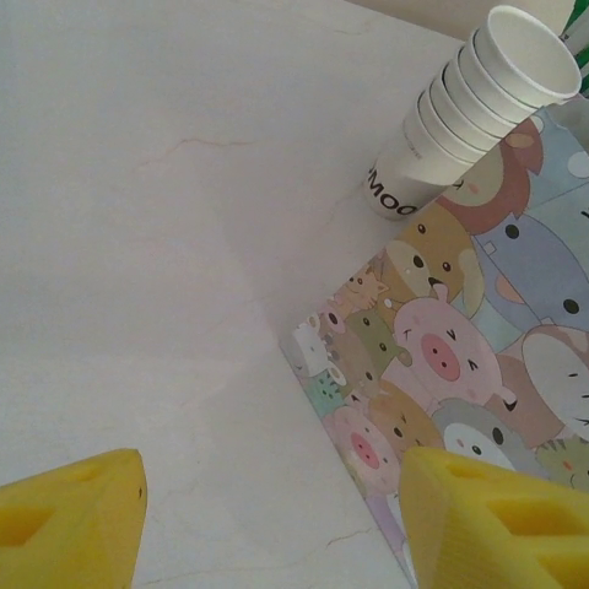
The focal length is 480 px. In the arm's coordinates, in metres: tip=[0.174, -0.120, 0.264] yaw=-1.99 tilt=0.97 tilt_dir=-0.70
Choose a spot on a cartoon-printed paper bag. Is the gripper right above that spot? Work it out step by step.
Cartoon-printed paper bag: pixel (488, 336)
Going straight down, the gripper lands at: (123, 516)
Gap right in the picture ≈ 0.132 m
Gap up in the picture ≈ 0.070 m
Picture right, in the arm's axes = (cos(yaw), sin(yaw)) = (cos(-1.99), sin(-1.99)) = (-0.407, -0.913)
Picture up, in the arm's axes = (-sin(yaw), cos(yaw)) = (0.913, -0.407)
Move = gap right · picture right + gap up · picture up = 0.132 · (-0.407, -0.913) + 0.070 · (0.913, -0.407) = (0.010, -0.149) m
Goal = tip + move = (0.174, -0.120) + (0.010, -0.149) = (0.184, -0.269) m
Distance to move = √(0.010² + (-0.149)²) = 0.149 m
Lined up (within 0.02 m)? 0.149 ≥ 0.02, so no
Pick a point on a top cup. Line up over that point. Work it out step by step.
Top cup: pixel (522, 54)
Going straight down, the gripper lands at: (123, 516)
Gap right in the picture ≈ 0.239 m
Gap up in the picture ≈ 0.321 m
Picture right, in the arm's axes = (cos(yaw), sin(yaw)) = (cos(-1.99), sin(-1.99)) = (-0.407, -0.913)
Picture up, in the arm's axes = (-sin(yaw), cos(yaw)) = (0.913, -0.407)
Move = gap right · picture right + gap up · picture up = 0.239 · (-0.407, -0.913) + 0.321 · (0.913, -0.407) = (0.196, -0.349) m
Goal = tip + move = (0.174, -0.120) + (0.196, -0.349) = (0.370, -0.469) m
Distance to move = √(0.196² + (-0.349)²) = 0.400 m
Lined up before moving (within 0.02 m)? 0.400 ≥ 0.02, so no
